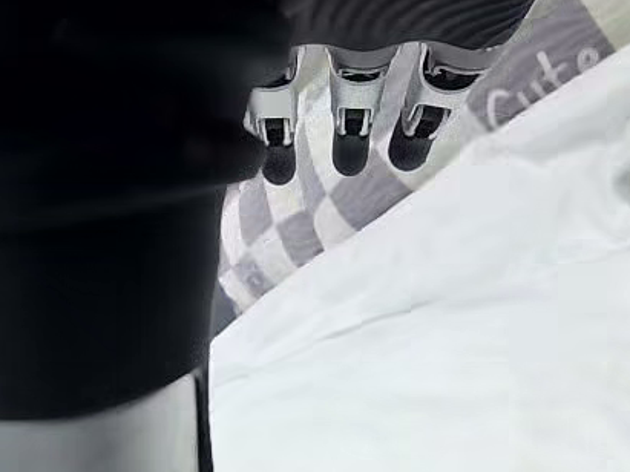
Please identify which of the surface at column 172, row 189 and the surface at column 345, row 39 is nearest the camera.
surface at column 172, row 189
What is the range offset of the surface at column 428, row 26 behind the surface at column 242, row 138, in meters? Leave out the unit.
0.029
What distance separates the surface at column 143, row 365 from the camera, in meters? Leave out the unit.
0.060
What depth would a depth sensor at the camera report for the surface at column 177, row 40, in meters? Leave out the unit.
0.049
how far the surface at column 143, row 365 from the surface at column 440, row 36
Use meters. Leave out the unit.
0.082
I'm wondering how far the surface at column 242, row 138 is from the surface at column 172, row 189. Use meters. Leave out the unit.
0.013
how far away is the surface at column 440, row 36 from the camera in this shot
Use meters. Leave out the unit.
0.095
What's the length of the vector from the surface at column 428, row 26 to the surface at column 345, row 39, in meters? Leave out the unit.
0.016
